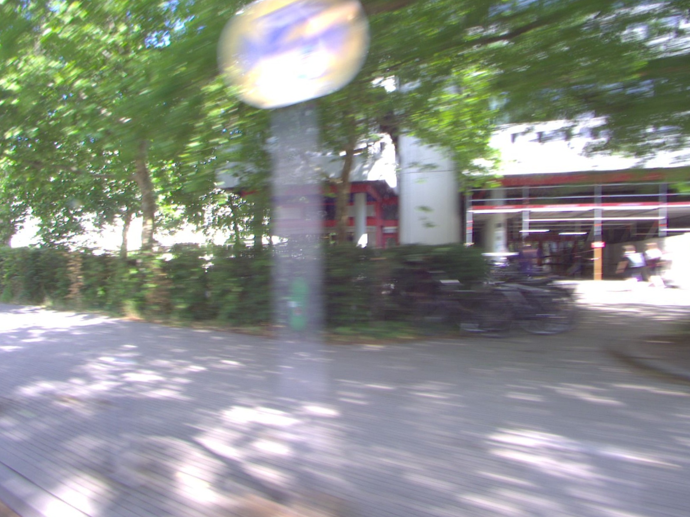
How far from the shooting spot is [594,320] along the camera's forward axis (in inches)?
383

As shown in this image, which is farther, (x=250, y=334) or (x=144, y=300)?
(x=144, y=300)

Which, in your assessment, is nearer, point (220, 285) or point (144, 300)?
point (220, 285)

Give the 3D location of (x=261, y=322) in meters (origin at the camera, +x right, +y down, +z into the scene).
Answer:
(-1.79, 1.31, 9.10)

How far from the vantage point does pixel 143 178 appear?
1504 centimetres

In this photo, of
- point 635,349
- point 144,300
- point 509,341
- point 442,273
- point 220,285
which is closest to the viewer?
point 635,349

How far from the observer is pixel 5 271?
17205mm

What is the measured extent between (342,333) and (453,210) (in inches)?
741

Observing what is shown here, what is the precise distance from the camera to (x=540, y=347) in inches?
266

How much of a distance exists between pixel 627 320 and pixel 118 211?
22.5m

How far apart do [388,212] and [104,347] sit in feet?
71.2

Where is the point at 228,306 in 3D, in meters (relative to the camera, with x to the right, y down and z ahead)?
(-2.53, 1.01, 9.24)

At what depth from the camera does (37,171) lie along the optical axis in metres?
14.8

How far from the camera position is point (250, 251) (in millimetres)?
8950

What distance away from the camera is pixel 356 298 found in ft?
28.0

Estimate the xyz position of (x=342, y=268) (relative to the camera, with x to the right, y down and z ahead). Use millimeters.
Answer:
(-43, 183, 8418)

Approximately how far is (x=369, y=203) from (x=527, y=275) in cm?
1666

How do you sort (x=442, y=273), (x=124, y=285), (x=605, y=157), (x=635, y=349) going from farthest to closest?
(x=124, y=285) > (x=442, y=273) > (x=635, y=349) > (x=605, y=157)

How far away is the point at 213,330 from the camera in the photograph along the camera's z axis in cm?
877

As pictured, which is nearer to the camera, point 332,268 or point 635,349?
point 635,349

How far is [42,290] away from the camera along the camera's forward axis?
16.3 meters

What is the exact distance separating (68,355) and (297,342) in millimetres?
3570

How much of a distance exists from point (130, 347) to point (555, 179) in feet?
65.3
